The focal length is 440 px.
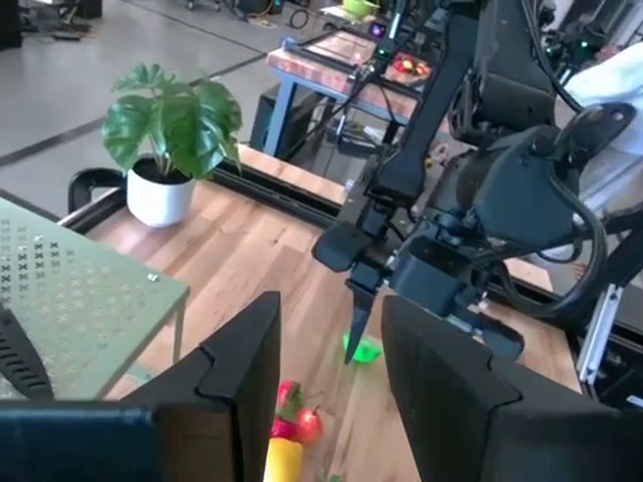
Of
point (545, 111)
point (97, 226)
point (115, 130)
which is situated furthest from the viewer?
point (97, 226)

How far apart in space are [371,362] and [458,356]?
0.502 m

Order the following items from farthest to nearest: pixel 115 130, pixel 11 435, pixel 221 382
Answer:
pixel 115 130, pixel 221 382, pixel 11 435

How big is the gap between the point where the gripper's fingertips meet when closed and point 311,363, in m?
0.433

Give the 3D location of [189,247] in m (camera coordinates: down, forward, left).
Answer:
(0.009, 0.624, 0.194)

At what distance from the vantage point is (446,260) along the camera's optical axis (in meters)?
0.329

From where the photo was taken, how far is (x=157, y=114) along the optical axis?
496mm

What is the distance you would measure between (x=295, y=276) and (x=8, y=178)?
200.6cm

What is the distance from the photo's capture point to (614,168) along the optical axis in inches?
13.36

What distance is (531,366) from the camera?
640 mm

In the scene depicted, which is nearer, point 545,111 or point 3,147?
point 545,111

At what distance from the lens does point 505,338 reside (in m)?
0.346

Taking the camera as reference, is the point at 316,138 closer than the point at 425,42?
No

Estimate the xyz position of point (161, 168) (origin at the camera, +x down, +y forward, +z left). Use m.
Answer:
(-0.104, 0.603, 0.228)

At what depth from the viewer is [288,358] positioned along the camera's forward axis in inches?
20.38

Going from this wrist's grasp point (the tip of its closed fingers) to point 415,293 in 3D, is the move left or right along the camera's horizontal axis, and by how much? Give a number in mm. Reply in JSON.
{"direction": "right", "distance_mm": 67}

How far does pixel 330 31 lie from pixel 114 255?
7.221ft

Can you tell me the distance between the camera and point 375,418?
489 millimetres

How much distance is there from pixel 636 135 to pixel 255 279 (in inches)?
17.69

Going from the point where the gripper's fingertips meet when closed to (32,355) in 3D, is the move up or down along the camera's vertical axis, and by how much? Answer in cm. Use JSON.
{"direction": "down", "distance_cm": 5.2}

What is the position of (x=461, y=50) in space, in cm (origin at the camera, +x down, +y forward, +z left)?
(-24.3, 56.3, -17.7)

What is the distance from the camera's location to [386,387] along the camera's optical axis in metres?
0.529

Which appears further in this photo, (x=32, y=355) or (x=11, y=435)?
(x=32, y=355)

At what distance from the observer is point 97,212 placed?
0.607 m

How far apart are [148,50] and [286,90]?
2899 millimetres

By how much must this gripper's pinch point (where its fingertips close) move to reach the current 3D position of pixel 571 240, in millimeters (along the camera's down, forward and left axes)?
(-20, 181, -159)

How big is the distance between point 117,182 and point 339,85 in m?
1.179
